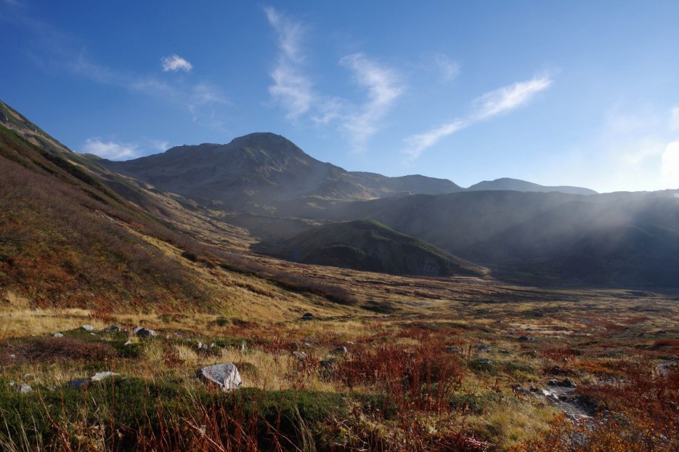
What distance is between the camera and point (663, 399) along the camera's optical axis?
309 inches

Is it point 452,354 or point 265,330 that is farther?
point 265,330

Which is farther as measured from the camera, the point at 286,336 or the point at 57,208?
the point at 57,208

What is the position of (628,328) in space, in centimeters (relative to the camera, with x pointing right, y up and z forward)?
(3704, -1307, 4009)

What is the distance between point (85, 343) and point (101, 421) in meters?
7.48

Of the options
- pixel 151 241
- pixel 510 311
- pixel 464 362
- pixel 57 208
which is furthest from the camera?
pixel 510 311

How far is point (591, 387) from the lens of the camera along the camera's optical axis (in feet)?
37.2

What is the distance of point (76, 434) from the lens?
4.24m

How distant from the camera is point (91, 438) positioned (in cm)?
398

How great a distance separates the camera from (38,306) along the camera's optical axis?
2014 cm

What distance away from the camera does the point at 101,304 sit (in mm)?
24094

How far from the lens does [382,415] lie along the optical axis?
232 inches

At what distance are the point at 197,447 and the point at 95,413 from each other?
1.87 metres

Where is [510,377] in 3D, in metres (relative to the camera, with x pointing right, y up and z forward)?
(7.01, -6.23, 12.86)

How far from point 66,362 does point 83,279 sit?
21746 millimetres

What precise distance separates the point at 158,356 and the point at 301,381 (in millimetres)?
4678

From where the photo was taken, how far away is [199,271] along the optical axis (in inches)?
1742

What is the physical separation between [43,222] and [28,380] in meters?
29.6

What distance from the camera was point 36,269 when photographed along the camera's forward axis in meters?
22.8

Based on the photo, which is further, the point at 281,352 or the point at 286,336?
the point at 286,336

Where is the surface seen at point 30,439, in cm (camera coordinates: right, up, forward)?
(-415, -285, 420)

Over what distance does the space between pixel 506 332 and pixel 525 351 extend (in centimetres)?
1636

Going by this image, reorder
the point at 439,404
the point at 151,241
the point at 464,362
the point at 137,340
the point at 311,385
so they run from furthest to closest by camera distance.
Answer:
the point at 151,241 → the point at 464,362 → the point at 137,340 → the point at 311,385 → the point at 439,404
